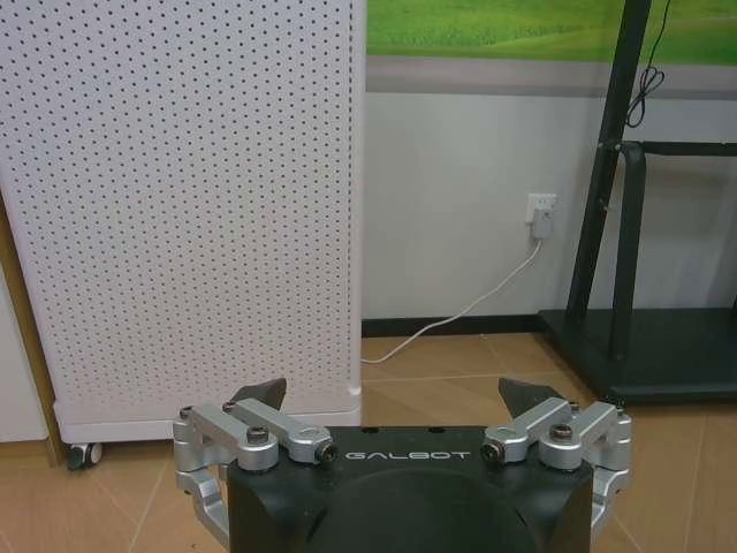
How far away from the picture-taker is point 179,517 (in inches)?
29.68

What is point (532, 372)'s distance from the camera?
1.208 metres

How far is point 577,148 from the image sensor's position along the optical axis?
1243mm

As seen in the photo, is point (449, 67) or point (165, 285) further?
point (449, 67)

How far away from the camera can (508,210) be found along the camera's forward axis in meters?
1.285

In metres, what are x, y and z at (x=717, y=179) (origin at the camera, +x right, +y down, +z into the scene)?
(1.018, -0.305, 1.322)

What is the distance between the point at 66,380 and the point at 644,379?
1.189 meters

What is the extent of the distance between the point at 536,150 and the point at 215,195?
2.950 feet

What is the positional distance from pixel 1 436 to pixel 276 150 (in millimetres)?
708

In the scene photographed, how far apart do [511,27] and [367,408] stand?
0.990 m

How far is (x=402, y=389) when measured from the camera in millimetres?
1123

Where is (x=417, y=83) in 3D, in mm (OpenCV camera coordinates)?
(116, -501, 1137)

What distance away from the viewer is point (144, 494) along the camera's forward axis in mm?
795

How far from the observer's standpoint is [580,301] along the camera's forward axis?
4.183ft

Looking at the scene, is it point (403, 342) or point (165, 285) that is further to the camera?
point (403, 342)

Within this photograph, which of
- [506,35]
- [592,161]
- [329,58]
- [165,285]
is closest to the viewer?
[329,58]

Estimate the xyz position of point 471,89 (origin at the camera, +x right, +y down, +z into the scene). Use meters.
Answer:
(0.257, -0.496, 1.157)

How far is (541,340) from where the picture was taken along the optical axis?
4.502ft

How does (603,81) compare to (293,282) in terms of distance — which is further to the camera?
(603,81)

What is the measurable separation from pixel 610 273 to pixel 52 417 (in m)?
1.459

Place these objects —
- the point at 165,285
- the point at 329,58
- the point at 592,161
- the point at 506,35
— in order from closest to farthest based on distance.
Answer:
the point at 329,58 → the point at 165,285 → the point at 506,35 → the point at 592,161

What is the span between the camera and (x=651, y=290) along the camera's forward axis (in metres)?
1.435

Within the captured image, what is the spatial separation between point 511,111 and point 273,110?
757 millimetres
